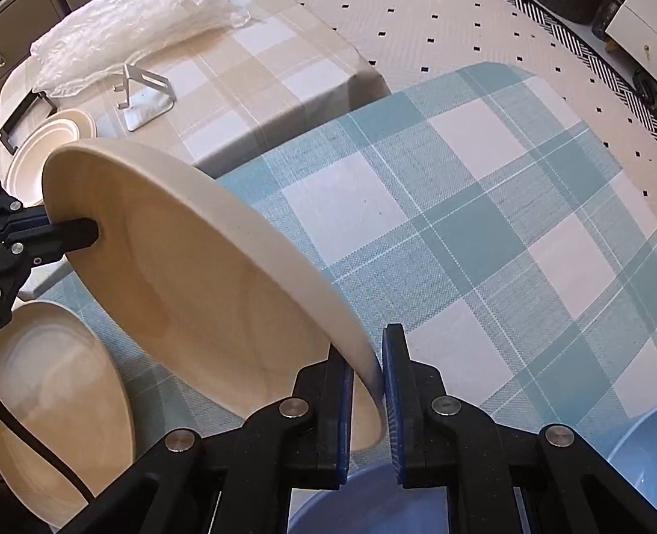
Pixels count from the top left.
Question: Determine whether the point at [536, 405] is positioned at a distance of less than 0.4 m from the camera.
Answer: Yes.

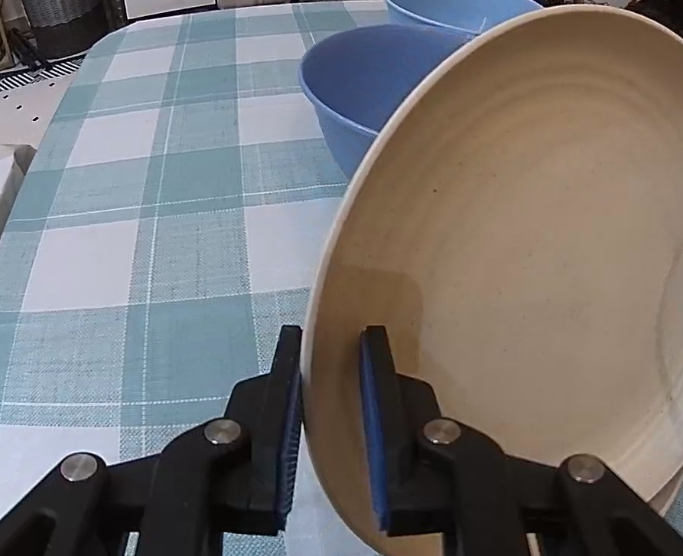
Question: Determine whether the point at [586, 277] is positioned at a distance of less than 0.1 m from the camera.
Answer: No.

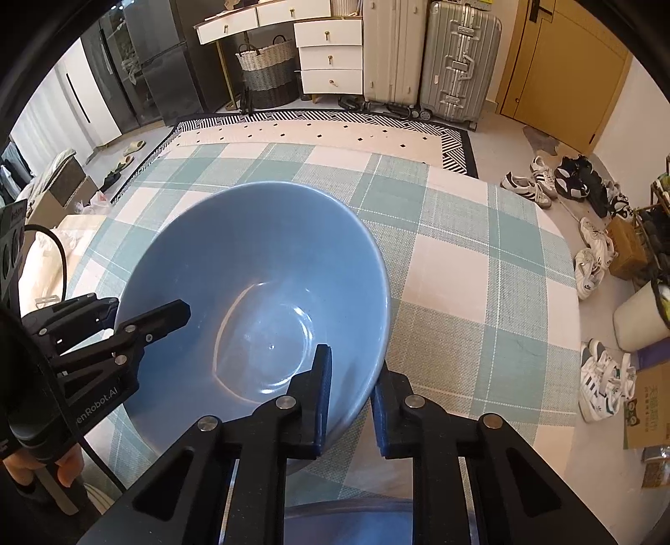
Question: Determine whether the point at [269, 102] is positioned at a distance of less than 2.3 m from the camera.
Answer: Yes.

